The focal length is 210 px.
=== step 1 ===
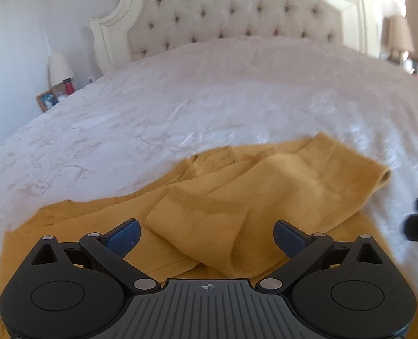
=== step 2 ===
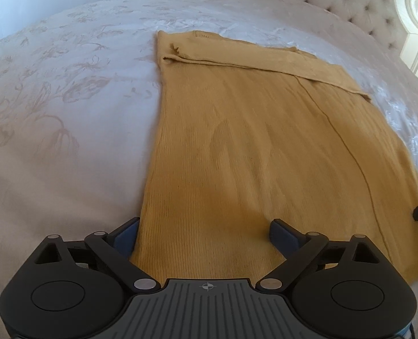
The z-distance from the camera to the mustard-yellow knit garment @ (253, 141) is 188 mm.
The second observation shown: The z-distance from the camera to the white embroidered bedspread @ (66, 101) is 192 mm.
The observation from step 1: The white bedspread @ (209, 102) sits 463 mm from the camera.
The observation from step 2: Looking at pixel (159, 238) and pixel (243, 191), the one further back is pixel (243, 191).
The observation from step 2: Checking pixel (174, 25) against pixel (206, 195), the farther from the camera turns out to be pixel (174, 25).
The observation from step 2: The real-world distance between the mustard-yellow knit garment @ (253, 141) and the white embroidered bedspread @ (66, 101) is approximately 207 mm.
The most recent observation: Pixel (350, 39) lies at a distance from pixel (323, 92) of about 821 mm.
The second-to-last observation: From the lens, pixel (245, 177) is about 216 mm away.
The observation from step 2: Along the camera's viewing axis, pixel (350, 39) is 703 mm out.
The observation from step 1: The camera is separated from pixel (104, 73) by 1232 mm.
